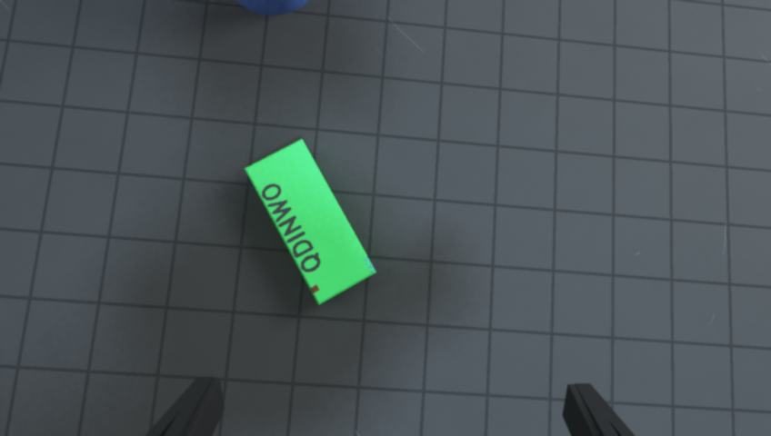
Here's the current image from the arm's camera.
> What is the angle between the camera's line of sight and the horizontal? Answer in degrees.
82
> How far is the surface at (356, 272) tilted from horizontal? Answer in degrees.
0
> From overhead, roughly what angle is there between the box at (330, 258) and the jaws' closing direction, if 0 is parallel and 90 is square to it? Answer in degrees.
60
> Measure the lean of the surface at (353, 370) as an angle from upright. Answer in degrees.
90
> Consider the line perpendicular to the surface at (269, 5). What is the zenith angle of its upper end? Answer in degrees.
86
